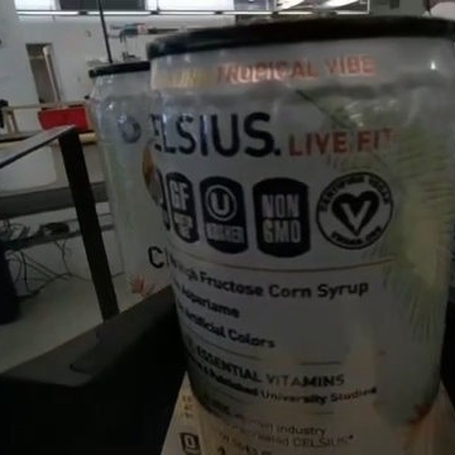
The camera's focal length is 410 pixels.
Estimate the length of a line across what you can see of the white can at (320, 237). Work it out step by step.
Real size ~ 5.2 cm
Endpoints: (169, 242), (452, 233)
Size in the image = sqrt((452 - 169)**2 + (242 - 233)**2) = 283 px
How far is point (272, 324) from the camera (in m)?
0.070
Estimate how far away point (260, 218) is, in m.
0.063
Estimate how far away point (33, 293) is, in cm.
214.1
